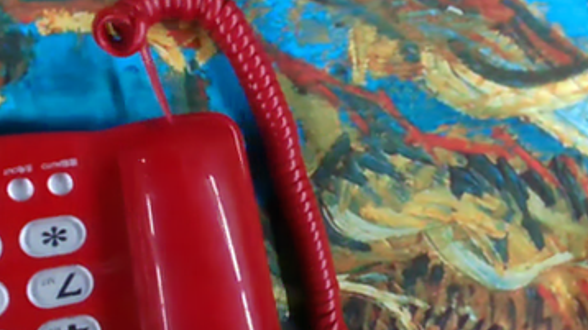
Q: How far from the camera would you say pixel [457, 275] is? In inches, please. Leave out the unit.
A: 13.5
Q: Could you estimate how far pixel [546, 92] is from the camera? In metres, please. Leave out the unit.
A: 0.345
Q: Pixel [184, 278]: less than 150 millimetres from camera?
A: no
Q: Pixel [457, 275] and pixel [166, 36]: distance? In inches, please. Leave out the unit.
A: 6.6
